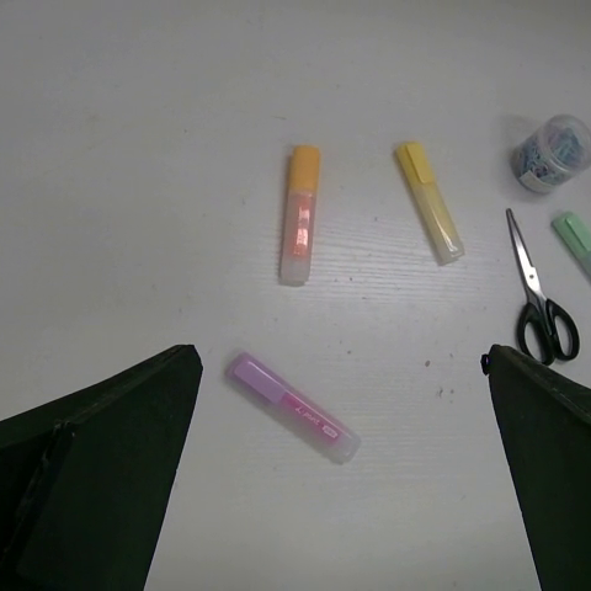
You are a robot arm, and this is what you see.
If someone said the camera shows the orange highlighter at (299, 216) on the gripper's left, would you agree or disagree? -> agree
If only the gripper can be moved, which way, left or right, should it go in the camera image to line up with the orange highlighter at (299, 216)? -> left
